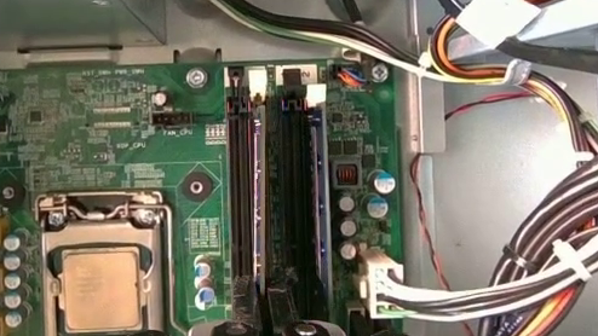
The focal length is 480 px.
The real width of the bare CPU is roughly 1.2 in.
